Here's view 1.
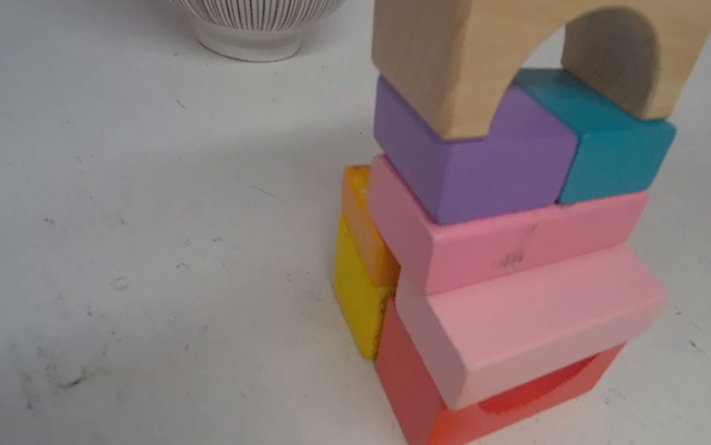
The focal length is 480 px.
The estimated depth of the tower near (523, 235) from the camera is 0.10 meters.
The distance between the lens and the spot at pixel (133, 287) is 0.15 meters.
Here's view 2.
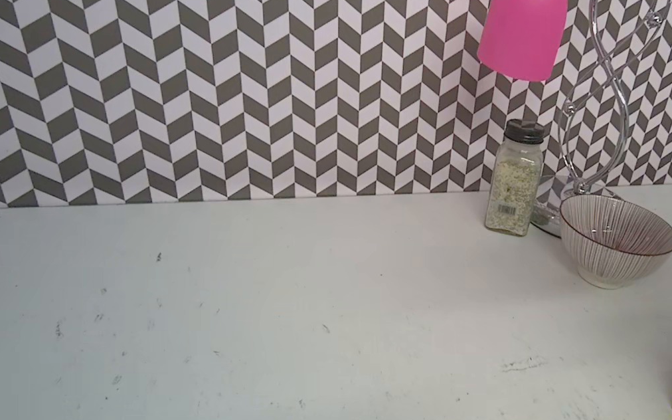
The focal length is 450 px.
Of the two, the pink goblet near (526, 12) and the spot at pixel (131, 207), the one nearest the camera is the pink goblet near (526, 12).
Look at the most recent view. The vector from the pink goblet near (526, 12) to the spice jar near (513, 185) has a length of 0.16 meters.
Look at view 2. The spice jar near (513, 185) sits 0.45 meters from the camera.
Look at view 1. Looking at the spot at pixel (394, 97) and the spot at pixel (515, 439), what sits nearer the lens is the spot at pixel (394, 97).
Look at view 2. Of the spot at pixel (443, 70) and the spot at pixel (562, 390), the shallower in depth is the spot at pixel (562, 390).
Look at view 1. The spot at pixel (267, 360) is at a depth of 0.14 meters.
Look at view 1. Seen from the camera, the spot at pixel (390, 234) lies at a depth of 0.11 meters.
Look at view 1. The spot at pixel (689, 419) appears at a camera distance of 0.13 meters.
